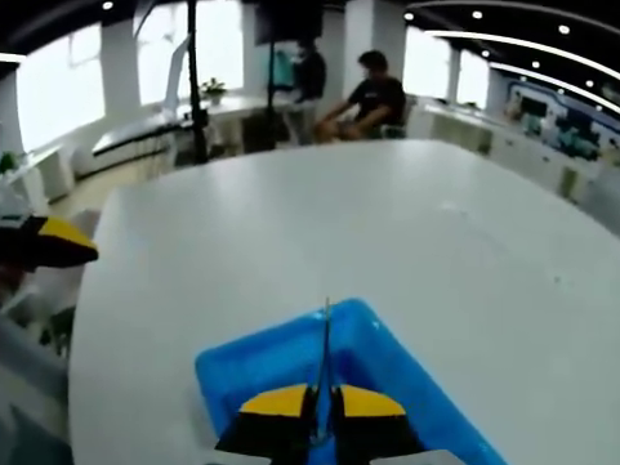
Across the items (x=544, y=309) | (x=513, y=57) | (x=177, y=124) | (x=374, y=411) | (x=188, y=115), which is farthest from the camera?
(x=513, y=57)

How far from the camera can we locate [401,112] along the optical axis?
190.5 cm

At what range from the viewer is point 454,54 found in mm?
3972

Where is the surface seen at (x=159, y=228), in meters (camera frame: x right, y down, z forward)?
(-0.232, -0.009, 0.376)

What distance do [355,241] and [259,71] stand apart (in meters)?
3.973

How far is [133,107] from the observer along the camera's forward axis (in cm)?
294.0

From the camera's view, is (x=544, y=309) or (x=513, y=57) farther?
(x=513, y=57)

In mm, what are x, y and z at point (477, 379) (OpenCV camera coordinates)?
(143, 123, 176)

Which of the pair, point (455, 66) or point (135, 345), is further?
point (455, 66)

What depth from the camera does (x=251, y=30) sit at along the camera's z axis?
3.068 meters

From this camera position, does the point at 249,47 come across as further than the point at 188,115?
Yes

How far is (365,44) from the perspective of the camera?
115.56 inches

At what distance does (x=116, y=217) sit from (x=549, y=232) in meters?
0.845

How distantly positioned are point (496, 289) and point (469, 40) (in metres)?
6.042

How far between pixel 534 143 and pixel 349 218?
232.5cm

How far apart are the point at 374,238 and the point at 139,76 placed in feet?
13.334

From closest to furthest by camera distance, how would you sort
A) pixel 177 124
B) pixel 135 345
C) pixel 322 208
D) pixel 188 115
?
pixel 135 345
pixel 322 208
pixel 177 124
pixel 188 115

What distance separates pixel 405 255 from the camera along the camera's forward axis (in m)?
0.326

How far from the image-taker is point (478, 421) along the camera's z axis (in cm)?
14.2

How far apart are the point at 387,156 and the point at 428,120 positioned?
2.282 m

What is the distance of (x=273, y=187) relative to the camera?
1.627 feet

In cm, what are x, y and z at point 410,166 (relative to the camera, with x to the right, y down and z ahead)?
(24.8, -16.7, 63.5)

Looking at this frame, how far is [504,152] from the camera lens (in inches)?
75.42
